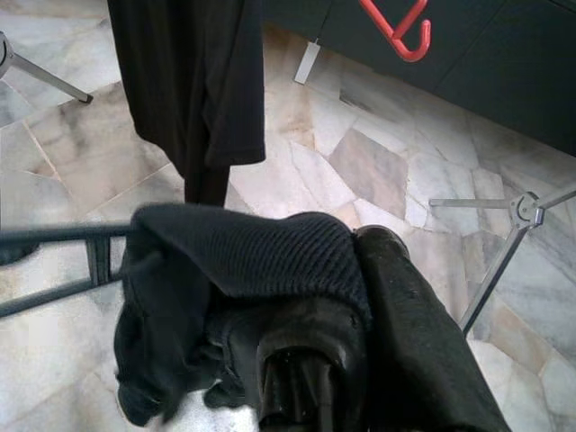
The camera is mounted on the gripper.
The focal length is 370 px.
Q: As seen in the photo, which lies farther from the camera: the point at (362, 168) or the black garment @ (242, 261)? Reply in plain English.
A: The point at (362, 168) is further away.
Q: So how far away from us is the point at (117, 196) in this picture? Reply in plain English.
A: About 87.1 centimetres from the camera.
Q: What's the range from the camera to the point at (37, 125)? Reply in plain English.
A: 90.4 centimetres from the camera.
Q: Estimate how far the black garment @ (242, 261) lies from the point at (37, 125) in the physical scene. Reply in plain English.
A: My estimate is 106.3 centimetres.
